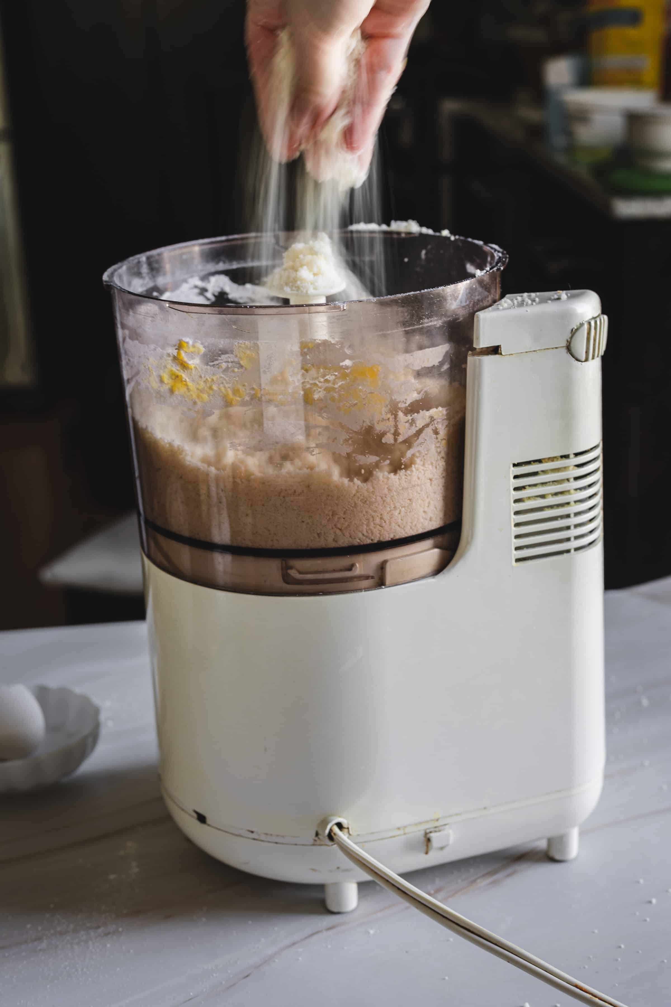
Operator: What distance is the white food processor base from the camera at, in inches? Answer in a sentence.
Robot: It's 31.8 in away.
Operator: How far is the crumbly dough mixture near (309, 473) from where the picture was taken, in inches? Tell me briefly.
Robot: Somewhere near 30.7 in.
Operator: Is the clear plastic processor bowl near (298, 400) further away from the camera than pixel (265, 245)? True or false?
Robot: false
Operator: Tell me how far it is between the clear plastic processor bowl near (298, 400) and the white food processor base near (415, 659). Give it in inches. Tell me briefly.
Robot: ~5.6 in
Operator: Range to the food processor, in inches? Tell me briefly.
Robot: 31.2 in, roughly.
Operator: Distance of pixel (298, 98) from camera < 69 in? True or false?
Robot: true
